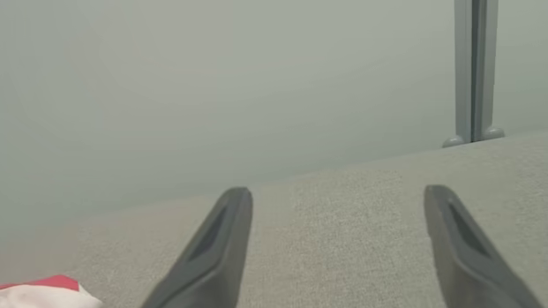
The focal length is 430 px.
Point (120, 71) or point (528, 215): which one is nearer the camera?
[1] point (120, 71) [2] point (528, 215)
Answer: 2
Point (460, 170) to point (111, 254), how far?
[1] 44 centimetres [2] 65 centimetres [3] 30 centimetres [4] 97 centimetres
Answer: 3
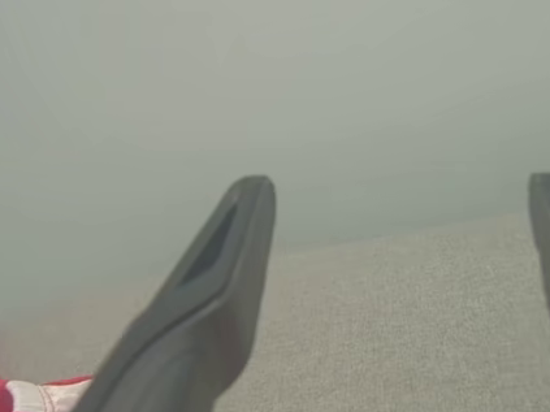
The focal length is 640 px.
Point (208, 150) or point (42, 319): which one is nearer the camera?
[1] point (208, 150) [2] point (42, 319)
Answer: 2
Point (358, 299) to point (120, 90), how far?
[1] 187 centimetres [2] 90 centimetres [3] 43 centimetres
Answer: 3
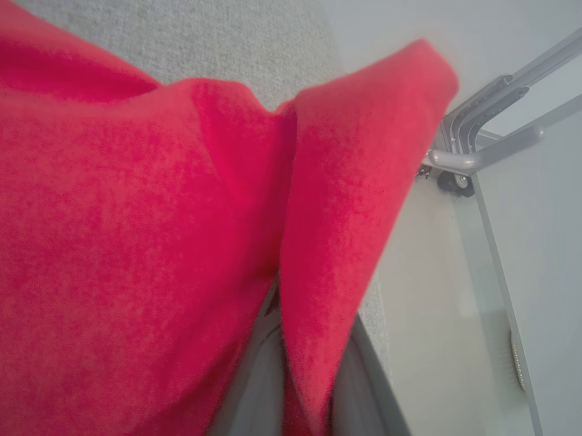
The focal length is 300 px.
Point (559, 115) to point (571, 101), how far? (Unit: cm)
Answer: 3 centimetres
